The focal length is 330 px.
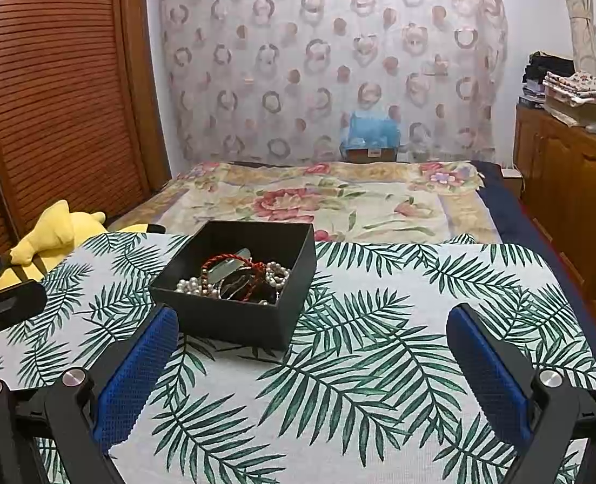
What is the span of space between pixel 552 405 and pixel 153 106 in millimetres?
2527

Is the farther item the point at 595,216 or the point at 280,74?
the point at 280,74

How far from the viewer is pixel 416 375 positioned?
0.784 feet

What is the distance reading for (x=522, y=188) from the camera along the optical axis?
1761mm

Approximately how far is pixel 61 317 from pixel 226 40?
210.8cm

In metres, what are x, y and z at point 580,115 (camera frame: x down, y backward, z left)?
(-0.561, -1.054, -1.321)

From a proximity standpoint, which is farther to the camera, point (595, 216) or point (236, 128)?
point (236, 128)

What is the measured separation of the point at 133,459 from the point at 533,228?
3.748 ft

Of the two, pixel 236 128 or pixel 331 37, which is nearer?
pixel 331 37

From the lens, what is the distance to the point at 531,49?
1461 mm

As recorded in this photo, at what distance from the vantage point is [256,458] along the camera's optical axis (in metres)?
0.196

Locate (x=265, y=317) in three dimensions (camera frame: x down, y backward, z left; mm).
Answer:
(59, -257, 26)

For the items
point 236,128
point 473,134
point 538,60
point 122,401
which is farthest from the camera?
point 236,128

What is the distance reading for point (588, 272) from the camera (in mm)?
1040

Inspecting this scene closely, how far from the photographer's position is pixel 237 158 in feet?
7.552

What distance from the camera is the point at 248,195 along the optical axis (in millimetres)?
1354

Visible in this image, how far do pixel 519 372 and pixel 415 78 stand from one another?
212.0 cm

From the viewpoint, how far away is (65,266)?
1.421 feet

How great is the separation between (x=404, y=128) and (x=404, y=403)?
2.023m

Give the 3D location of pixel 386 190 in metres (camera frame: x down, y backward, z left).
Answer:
(-0.195, -1.232, -0.336)

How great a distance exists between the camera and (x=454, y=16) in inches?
59.17

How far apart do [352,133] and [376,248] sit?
179.6 centimetres

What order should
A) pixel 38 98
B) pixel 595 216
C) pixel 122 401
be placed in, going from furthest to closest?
pixel 595 216 → pixel 38 98 → pixel 122 401
